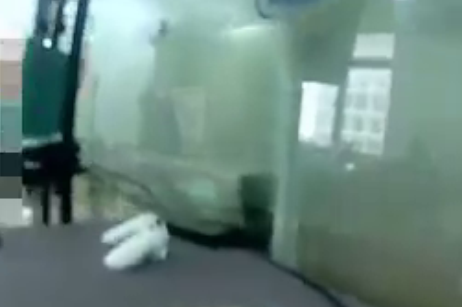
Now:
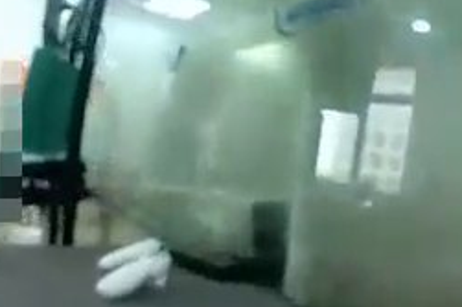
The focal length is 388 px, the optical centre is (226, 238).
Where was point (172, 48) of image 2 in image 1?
[153, 24]
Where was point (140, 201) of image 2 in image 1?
[131, 175]
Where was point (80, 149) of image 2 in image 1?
[73, 130]
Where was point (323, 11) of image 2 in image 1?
out of view
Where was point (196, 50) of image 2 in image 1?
[177, 26]
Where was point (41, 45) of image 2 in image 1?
[33, 35]
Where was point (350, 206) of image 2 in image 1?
[333, 169]
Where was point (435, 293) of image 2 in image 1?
[411, 252]
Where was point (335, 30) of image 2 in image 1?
[315, 9]
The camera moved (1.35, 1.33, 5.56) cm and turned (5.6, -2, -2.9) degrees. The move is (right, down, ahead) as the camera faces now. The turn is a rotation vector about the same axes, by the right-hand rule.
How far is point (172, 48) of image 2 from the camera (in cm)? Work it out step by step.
Same point in image 1: (153, 24)
Lens distortion: too large to triangulate
Depth ≈ 114.6 cm
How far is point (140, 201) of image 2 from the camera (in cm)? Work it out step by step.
Same point in image 1: (131, 175)
Lens distortion: small
Corrected for the turn = (131, 175) rotated by (-5.6, 2, 2.9) degrees = (149, 209)
Parallax in x = 149 - 140 = 9 px, too small to triangulate
Depth ≈ 130.4 cm
